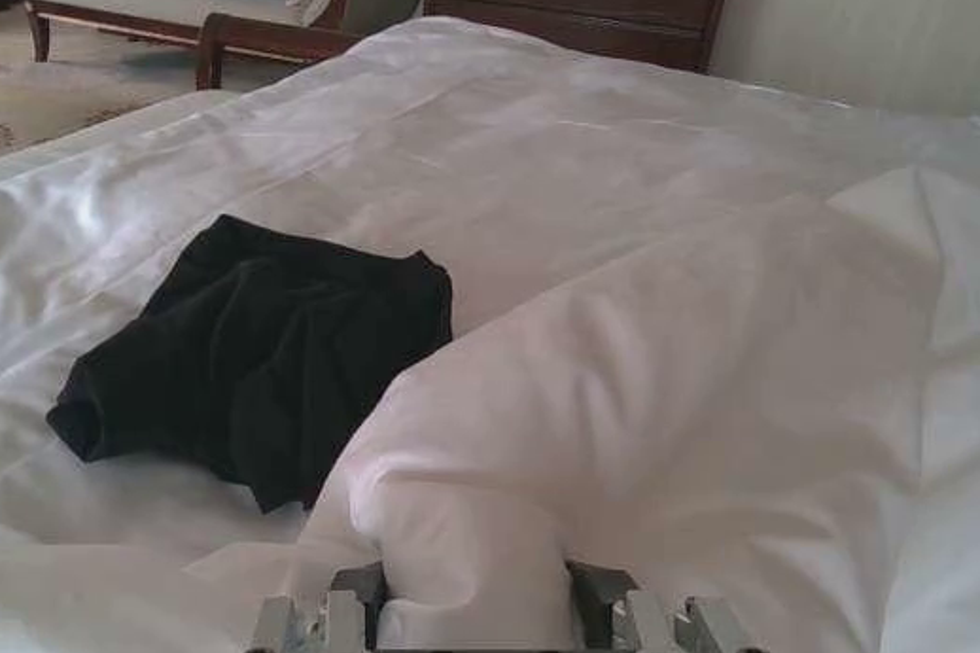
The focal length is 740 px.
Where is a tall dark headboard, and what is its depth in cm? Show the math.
Pixel: (644, 8)
Opposite edges: (432, 14), (719, 14)
Size in pixels = 719 - 432 = 287 px
Real size ≈ 110.0 cm
Depth = focal length × real size / size in pixels = 740 × 110.0 / 287 = 283.6 cm
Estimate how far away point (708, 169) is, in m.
0.941
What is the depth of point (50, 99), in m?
3.118
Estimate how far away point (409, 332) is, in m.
0.526
